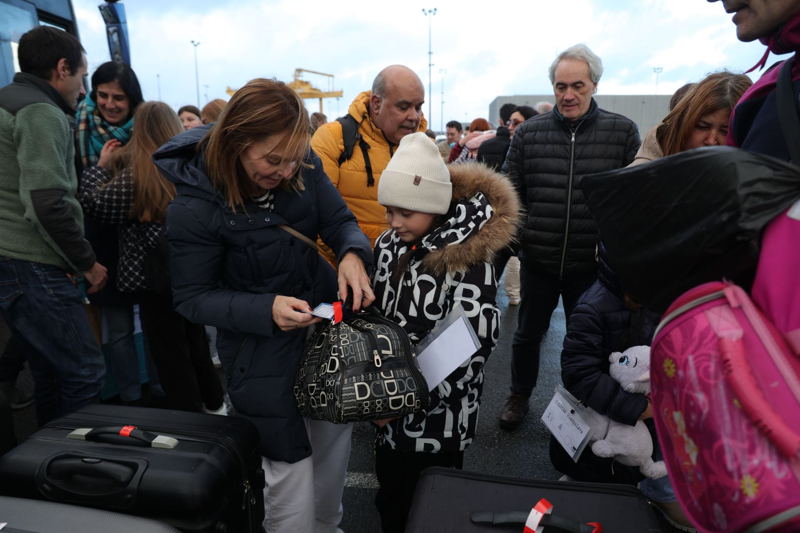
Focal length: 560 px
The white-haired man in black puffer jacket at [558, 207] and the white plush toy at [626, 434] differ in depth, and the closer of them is the white plush toy.
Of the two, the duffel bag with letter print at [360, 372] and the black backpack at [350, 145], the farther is the black backpack.
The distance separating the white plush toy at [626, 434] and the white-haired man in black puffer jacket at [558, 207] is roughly 112 centimetres.
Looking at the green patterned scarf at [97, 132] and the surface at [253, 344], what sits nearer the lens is the surface at [253, 344].
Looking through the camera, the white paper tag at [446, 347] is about 153 centimetres away.
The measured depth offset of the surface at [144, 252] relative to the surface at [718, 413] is 165 centimetres.
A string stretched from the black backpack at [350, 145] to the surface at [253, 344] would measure 104 centimetres.
